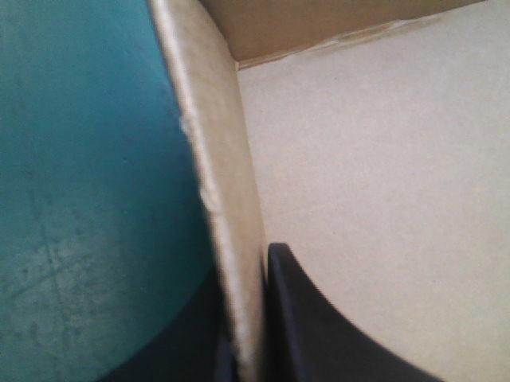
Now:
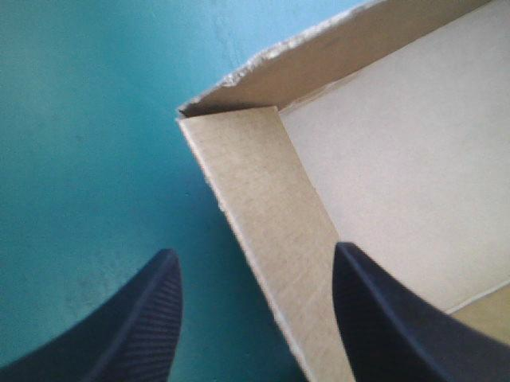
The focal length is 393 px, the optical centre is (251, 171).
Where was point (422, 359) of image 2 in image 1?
on the gripper
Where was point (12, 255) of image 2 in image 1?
out of view
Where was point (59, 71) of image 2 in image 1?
out of view
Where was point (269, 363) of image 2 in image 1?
out of view
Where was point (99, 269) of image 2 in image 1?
out of view
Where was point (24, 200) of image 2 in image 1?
out of view
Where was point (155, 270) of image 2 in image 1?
on the gripper
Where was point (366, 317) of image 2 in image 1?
on the gripper
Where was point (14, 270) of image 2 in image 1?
out of view
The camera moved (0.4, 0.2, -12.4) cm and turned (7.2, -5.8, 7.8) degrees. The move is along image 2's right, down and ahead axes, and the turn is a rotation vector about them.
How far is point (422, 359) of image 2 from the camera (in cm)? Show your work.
In image 1: it moves with the camera, so can't triangulate
Depth ≈ 6.2 cm
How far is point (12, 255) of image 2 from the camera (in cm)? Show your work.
In image 1: out of view, so can't triangulate
Depth ≈ 30.2 cm
